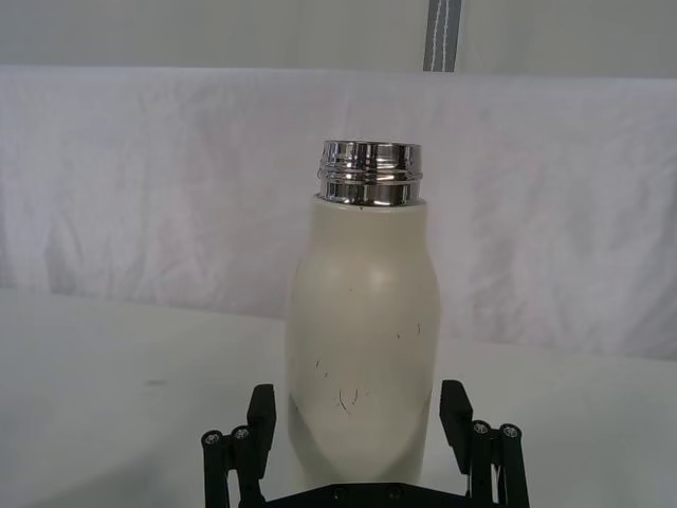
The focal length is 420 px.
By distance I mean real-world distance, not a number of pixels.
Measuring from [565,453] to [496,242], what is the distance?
0.269 metres

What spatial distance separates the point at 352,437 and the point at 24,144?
68.1cm

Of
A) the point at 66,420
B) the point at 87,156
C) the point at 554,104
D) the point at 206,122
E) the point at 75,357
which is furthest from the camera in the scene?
the point at 87,156

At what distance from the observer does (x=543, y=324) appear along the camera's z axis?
0.540m

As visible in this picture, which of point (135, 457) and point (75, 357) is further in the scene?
point (75, 357)

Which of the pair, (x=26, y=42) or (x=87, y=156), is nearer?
(x=87, y=156)

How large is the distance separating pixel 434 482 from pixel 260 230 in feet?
1.263

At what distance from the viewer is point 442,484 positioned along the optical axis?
11.36 inches

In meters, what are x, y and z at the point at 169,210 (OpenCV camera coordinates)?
(-0.244, -0.071, 0.585)

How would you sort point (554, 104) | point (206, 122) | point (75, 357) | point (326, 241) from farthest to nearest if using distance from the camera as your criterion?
1. point (206, 122)
2. point (554, 104)
3. point (75, 357)
4. point (326, 241)

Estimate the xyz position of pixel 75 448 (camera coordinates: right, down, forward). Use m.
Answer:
(-0.198, 0.140, 0.307)

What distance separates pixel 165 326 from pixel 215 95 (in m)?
0.297

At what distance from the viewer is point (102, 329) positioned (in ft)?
1.595

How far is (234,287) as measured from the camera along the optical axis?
1.972 feet

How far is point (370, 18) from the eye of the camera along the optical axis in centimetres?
70.0

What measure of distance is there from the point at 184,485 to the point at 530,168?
0.473 metres

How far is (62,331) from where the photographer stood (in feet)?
1.566

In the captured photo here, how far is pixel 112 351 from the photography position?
0.439 meters

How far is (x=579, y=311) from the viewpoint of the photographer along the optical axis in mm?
527

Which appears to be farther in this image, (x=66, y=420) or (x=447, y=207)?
(x=447, y=207)

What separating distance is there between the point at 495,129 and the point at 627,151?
5.89 inches

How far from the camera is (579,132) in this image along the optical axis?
0.475m

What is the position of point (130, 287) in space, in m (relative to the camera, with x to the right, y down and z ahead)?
(-0.322, 0.041, 0.631)
